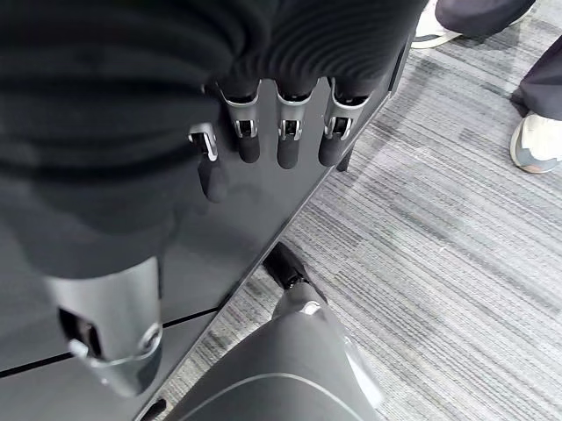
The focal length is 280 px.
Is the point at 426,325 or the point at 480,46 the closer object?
the point at 426,325

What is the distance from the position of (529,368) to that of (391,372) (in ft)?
0.75

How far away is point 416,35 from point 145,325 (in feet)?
2.69

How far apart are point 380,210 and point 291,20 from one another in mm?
545

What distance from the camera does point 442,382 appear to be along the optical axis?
485mm

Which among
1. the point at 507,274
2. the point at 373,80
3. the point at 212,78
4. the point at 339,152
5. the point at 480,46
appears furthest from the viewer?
the point at 480,46

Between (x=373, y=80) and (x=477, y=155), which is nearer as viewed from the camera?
(x=373, y=80)

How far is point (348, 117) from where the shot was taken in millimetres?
117

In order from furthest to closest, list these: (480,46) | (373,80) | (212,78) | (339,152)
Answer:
(480,46)
(339,152)
(373,80)
(212,78)

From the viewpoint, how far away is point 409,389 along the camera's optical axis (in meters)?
0.49

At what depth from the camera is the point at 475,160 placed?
0.55 m

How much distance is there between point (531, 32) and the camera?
22.85 inches

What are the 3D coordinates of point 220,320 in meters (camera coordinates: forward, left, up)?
(0.588, 0.099, -0.205)

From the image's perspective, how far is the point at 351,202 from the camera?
579 mm

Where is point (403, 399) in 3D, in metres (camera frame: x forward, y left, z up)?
(0.490, -0.242, -0.311)

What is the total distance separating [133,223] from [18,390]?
18.8 cm

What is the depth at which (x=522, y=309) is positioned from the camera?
48.3 cm

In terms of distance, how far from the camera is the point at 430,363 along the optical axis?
494 mm

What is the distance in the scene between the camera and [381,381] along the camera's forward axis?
50.2 centimetres

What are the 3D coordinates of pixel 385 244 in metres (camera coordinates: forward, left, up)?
(0.547, -0.235, -0.039)

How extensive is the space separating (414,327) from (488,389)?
0.499ft

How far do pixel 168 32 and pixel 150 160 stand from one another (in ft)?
0.08

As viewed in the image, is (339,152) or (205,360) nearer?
(339,152)
